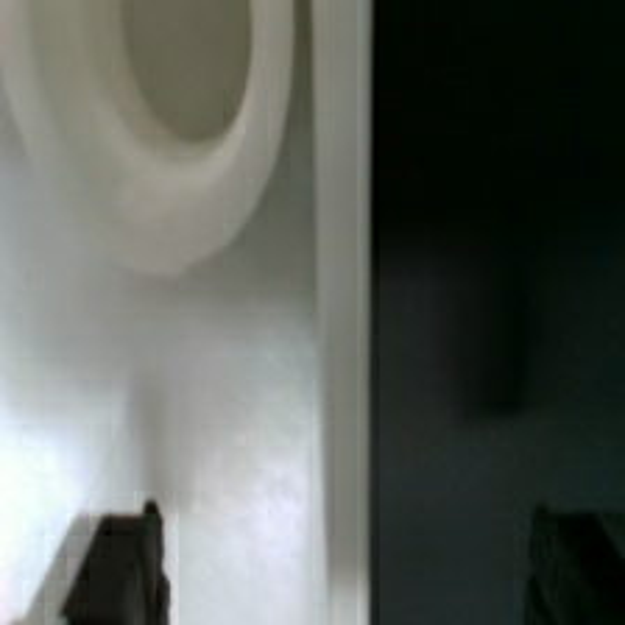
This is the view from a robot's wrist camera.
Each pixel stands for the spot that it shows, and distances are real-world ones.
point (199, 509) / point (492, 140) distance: 74 mm
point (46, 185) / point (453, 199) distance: 75 mm
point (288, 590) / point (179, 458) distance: 31 mm
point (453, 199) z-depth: 87 mm
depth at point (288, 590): 102 mm
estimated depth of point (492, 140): 85 mm
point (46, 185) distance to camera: 78 mm
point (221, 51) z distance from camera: 78 mm
